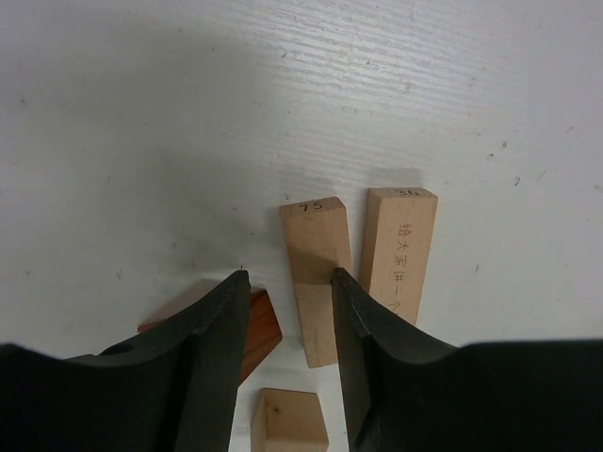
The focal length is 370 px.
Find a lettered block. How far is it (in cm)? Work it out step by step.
Pixel: (399, 250)
Endpoints: (362, 248), (427, 257)
Span in the image = √((427 − 362)² + (257 − 248)²) = 66 px
Physical span ≈ 2.7 cm
Distance = focal length × physical span ÷ span in the image = 370 × 2.7 ÷ 66 = 15.1 cm
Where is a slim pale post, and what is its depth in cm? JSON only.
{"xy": [312, 254], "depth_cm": 15.0}
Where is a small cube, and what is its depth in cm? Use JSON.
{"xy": [287, 420], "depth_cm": 17.3}
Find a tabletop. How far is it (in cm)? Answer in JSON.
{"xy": [132, 141], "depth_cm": 13.3}
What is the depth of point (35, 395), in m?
0.04
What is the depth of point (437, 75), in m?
0.14
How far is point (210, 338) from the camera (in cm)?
8.7
